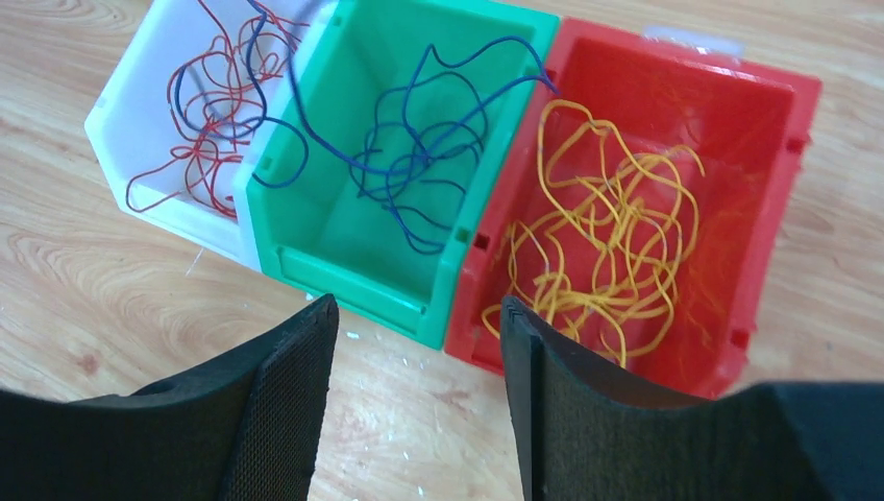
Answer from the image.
What's the distance between the gripper's fingertips and the red plastic bin near (722, 104)? Tell me briefly.
I estimate 189 mm.
Estimate the camera's range to the small white plastic bin near (133, 136). Tell me briefly.
About 282 mm from the camera.
Project the fingertip-to-green plastic bin near (329, 239) vector onto the approach axis: how long is it? Tell me briefly.
118 mm in the pointing direction.
What lateral correction lines the TCP up with the small white plastic bin near (133, 136)? Tell me briefly.
188 mm left, approximately.
Check: the green plastic bin near (329, 239) lies to the left of the end effector? True or false?
True
